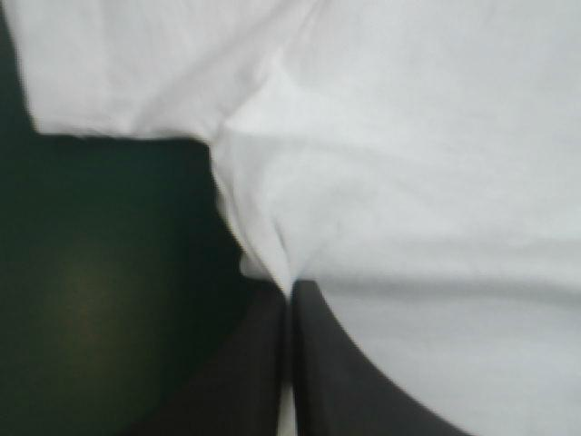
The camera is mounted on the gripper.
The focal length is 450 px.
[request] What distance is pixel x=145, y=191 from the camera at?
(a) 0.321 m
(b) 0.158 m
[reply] b
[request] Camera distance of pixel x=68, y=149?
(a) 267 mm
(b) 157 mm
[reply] b
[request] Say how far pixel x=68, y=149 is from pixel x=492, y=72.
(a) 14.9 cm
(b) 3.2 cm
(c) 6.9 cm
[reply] a
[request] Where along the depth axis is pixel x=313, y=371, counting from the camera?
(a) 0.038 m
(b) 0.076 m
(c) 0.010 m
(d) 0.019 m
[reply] b
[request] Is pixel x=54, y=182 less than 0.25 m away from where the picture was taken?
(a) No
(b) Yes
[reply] b
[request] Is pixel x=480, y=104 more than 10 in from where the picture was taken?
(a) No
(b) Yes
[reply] a
